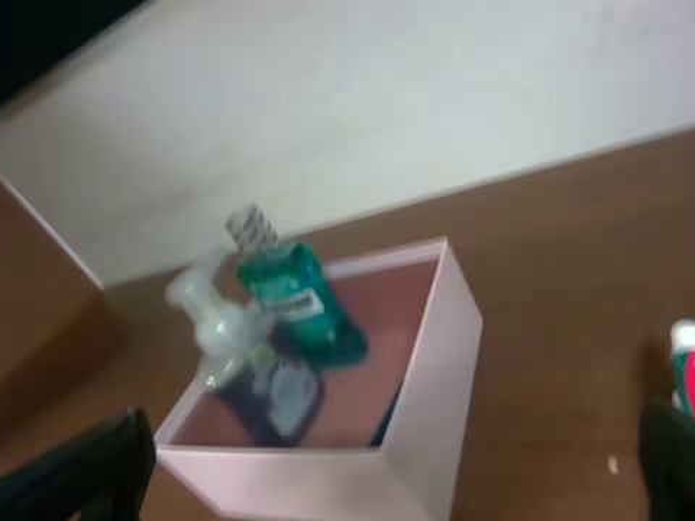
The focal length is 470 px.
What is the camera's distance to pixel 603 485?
0.853ft

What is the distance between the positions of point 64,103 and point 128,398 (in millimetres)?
504

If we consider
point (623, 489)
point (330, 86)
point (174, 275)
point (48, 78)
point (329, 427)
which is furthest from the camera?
point (174, 275)

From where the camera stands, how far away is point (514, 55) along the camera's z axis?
52.6 centimetres

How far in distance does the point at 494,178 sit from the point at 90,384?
2.118 ft

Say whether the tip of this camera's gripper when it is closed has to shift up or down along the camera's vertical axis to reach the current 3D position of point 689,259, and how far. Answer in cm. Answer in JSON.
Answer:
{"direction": "up", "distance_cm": 3.5}

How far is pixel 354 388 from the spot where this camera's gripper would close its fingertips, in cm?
33.9

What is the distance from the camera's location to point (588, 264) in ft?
1.343

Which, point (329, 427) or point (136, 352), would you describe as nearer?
point (329, 427)

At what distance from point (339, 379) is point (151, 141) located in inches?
21.86

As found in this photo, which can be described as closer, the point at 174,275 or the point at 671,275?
the point at 671,275

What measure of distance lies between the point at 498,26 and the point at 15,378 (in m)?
0.972

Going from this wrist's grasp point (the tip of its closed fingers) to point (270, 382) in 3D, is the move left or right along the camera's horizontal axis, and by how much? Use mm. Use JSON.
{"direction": "left", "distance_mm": 67}

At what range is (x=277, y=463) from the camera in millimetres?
279

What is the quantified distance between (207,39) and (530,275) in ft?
1.702

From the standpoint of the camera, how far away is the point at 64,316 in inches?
40.20

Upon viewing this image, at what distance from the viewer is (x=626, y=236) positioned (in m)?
0.414

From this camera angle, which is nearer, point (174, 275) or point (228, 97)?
point (228, 97)

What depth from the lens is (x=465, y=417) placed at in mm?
340

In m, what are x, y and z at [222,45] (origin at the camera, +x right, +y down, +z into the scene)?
(-0.167, -0.289, 0.639)

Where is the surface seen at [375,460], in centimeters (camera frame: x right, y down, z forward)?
(1.5, 10.3, 24.1)

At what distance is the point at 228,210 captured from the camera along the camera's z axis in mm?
830

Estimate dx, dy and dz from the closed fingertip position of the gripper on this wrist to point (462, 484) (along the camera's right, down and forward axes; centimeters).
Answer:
(7.0, 11.3, 20.9)

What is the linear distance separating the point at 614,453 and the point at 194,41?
67.0 centimetres

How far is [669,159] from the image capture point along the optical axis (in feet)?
1.559

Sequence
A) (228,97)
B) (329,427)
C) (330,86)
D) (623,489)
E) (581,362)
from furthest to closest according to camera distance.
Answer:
(228,97) → (330,86) → (329,427) → (581,362) → (623,489)

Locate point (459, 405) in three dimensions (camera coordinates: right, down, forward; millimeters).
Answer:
(81, 105, 333)
